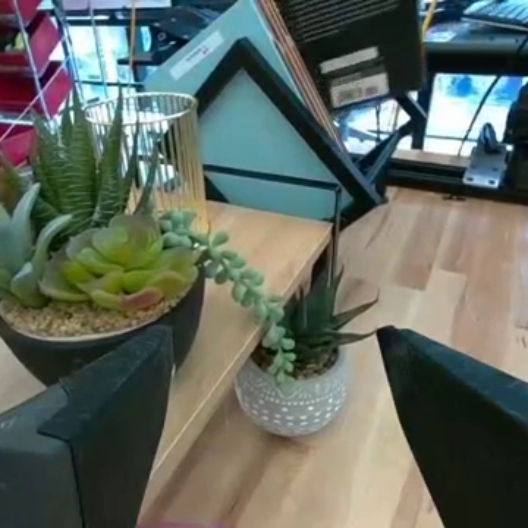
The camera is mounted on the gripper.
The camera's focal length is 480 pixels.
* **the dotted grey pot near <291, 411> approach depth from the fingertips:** 21.6cm
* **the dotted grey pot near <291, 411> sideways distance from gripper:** Right 3.0cm
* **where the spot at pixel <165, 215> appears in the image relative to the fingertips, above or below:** Above
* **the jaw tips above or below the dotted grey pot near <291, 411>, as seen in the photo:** Above
